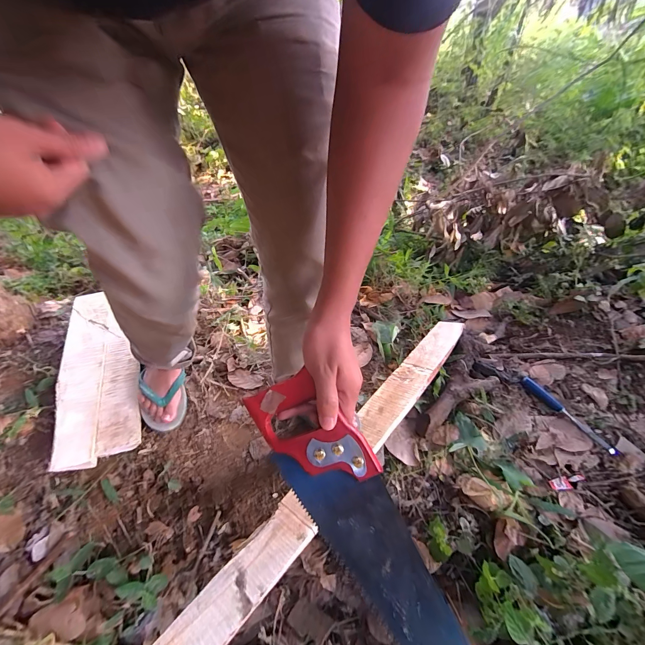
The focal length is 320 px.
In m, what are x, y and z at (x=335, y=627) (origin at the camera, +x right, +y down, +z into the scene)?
(0.025, 0.608, 0.636)

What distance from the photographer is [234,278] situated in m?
1.363

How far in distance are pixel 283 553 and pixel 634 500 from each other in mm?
709

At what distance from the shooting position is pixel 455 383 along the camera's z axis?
2.727ft

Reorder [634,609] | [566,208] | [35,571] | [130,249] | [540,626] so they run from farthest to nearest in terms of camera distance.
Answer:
1. [566,208]
2. [35,571]
3. [634,609]
4. [540,626]
5. [130,249]

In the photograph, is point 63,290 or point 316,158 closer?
point 316,158

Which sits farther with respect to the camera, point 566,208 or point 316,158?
point 566,208

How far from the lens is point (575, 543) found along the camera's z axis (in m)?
0.620

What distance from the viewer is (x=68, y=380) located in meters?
0.765

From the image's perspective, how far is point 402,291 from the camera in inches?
47.67

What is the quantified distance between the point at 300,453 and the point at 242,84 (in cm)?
42.7

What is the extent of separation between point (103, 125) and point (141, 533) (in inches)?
30.74

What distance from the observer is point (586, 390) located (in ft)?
2.732

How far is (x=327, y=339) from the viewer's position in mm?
345

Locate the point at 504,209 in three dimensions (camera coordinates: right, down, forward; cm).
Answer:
(62.2, -38.7, 109.1)

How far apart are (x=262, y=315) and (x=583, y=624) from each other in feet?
3.348

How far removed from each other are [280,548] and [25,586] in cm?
52.6

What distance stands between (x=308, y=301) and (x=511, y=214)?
3.542ft

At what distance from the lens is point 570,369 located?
88.2 centimetres

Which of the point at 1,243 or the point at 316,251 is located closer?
the point at 316,251

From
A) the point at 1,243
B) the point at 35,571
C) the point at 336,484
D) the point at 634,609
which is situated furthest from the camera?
the point at 1,243

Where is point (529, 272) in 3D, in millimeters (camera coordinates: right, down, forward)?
(816, -197, 1255)

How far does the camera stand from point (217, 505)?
726mm
